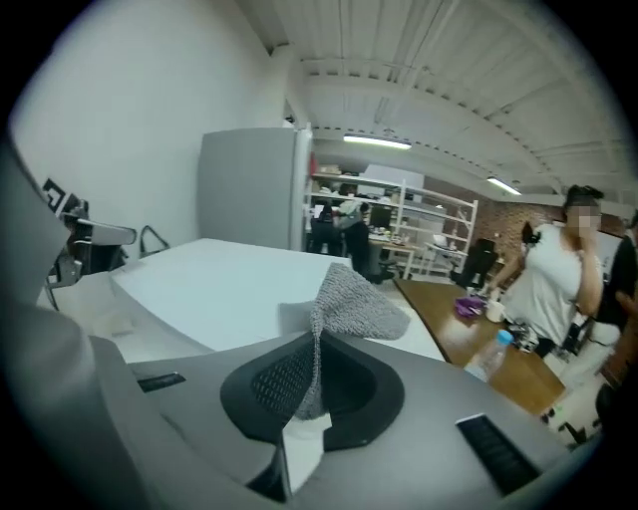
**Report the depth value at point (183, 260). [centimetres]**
28.2 cm

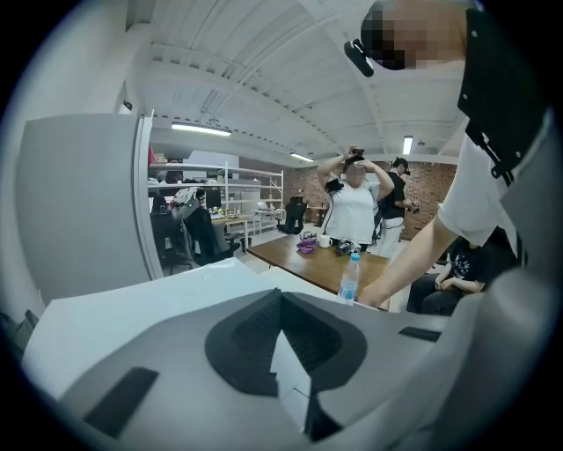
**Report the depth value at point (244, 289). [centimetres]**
21.6 cm

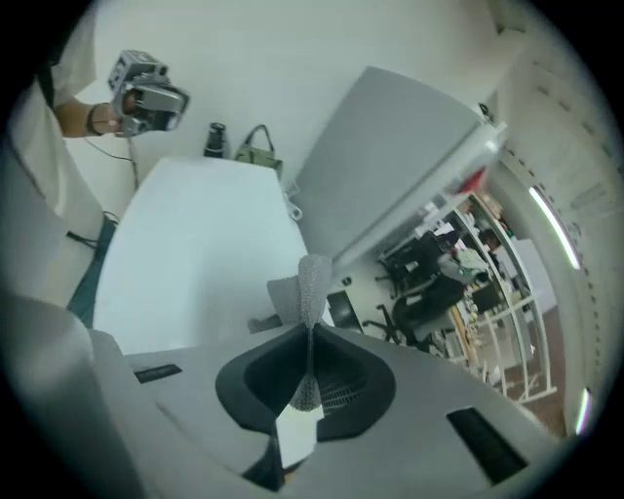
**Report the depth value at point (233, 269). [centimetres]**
19.6 cm

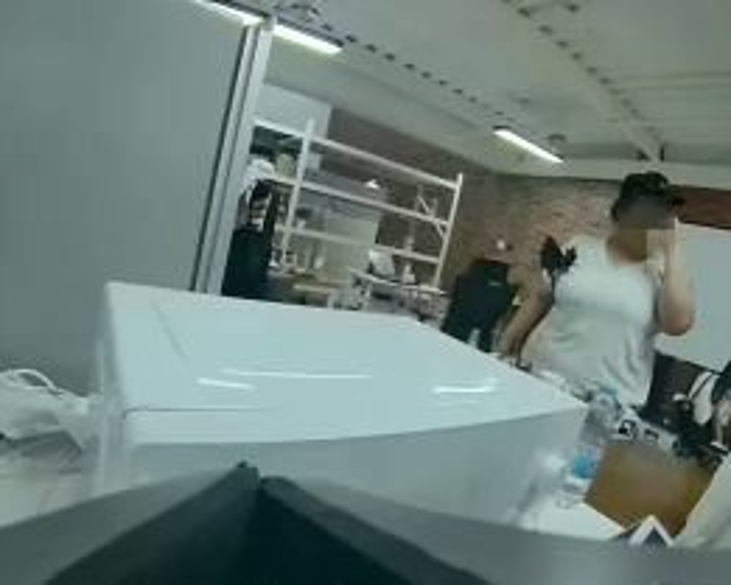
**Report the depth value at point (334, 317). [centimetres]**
59.7 cm

